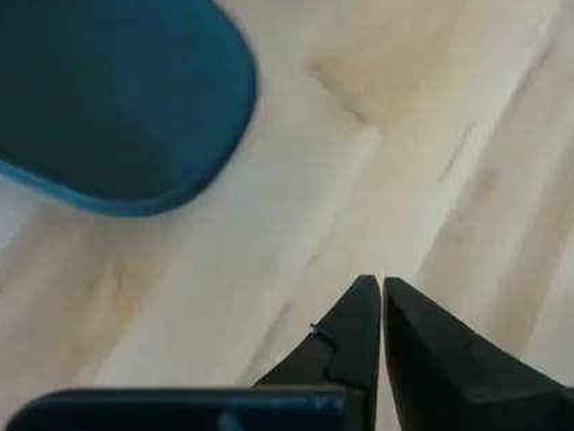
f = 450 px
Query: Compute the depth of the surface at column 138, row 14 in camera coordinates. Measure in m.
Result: About 0.156 m
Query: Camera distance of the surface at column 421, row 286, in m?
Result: About 0.197 m
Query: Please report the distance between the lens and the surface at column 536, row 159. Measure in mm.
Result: About 220 mm
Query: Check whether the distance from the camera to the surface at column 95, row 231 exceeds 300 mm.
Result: No
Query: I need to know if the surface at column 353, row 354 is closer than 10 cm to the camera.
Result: Yes
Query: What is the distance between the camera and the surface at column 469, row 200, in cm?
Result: About 20.6 cm
